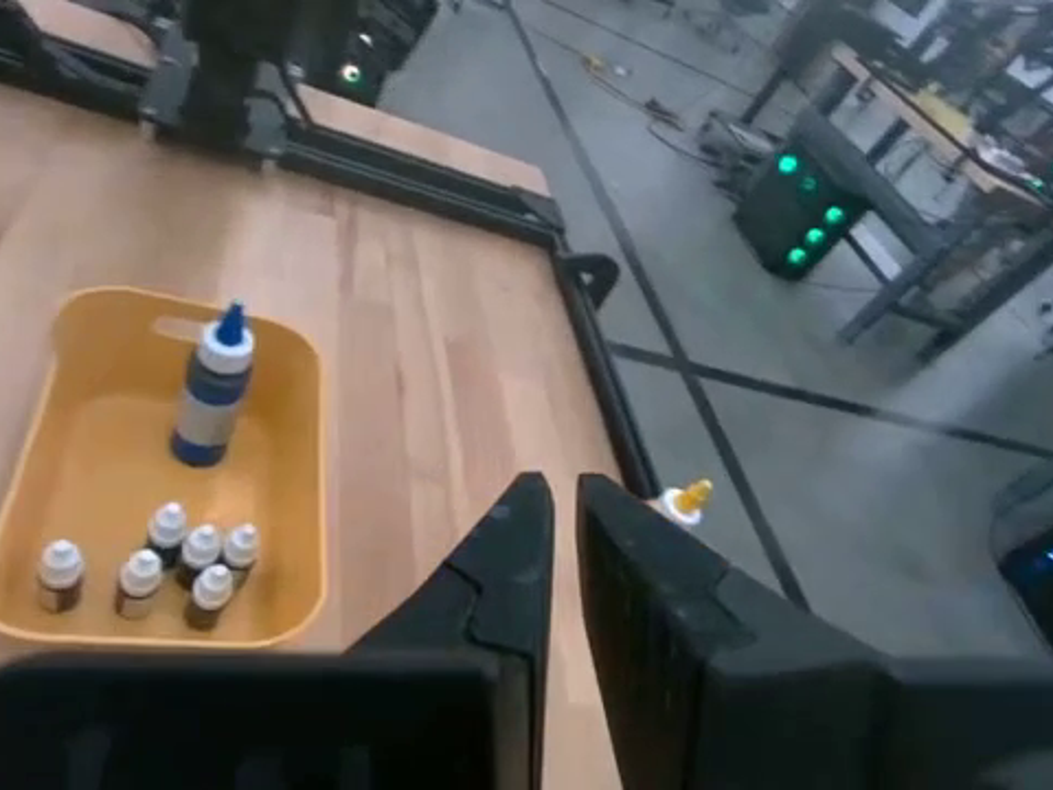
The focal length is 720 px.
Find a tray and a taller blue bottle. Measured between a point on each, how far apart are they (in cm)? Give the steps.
Tray: pixel (97, 472), depth ~ 39.9 cm
Taller blue bottle: pixel (220, 365), depth ~ 37.8 cm
Offset in the image plane ~ 9.7 cm
Depth offset = 39.9 - 37.8 = 2.1 cm
Total distance = sqrt(offset in the image plane**2 + depth offset**2) = sqrt(9.7**2 + 2.1**2) = 9.9 cm
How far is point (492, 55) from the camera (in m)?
3.907
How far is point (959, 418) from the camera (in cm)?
318.9
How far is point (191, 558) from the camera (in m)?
0.358
